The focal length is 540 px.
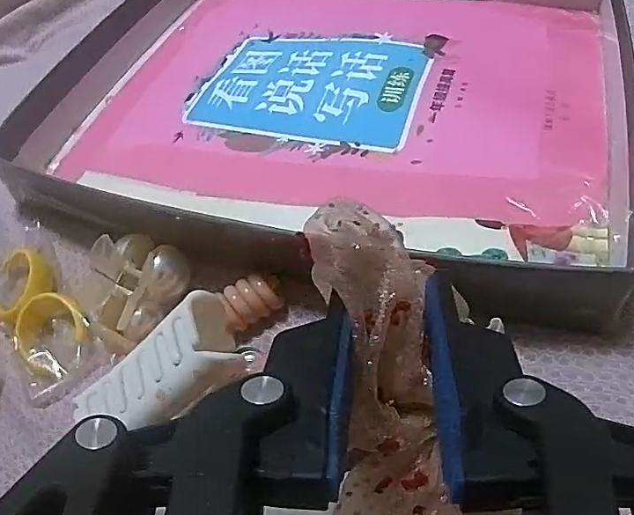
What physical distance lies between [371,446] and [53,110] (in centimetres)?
26.8

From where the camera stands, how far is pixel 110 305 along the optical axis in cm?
20.8

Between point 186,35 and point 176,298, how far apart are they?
0.702ft

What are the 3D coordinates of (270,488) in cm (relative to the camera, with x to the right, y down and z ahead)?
(-0.7, 3.4, 7.3)

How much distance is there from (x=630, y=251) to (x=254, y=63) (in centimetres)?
23.2

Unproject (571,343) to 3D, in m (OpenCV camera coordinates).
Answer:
(0.086, 0.033, 0.173)

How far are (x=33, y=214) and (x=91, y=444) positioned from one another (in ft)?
0.760

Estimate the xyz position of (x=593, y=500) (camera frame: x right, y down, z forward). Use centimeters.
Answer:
(3.3, 3.3, 5.8)

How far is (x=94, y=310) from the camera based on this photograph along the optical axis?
0.726 feet

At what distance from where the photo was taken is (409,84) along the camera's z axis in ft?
0.852

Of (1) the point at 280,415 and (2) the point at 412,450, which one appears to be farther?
(2) the point at 412,450

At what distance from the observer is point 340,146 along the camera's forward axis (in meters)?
0.248

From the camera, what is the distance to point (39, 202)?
0.828 ft

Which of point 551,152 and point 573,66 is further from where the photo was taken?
point 573,66

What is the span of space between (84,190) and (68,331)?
2.43 inches

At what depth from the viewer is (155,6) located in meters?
0.340

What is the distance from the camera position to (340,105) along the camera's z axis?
0.860ft

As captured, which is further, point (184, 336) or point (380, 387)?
point (184, 336)

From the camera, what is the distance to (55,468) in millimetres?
69

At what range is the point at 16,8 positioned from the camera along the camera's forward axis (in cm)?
42.1

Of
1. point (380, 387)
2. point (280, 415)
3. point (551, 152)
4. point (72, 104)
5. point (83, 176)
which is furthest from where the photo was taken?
point (72, 104)

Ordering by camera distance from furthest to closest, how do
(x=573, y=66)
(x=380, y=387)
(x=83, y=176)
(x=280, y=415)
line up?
(x=83, y=176)
(x=573, y=66)
(x=380, y=387)
(x=280, y=415)

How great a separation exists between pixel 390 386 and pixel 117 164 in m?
0.213
